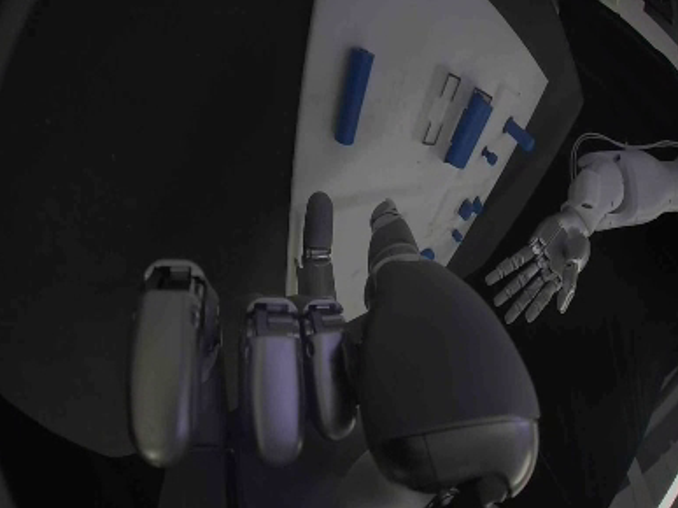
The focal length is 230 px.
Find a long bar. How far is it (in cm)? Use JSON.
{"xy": [356, 95], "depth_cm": 12.7}
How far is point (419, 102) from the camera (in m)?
0.17
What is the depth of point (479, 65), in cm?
17.5
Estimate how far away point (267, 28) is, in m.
0.09
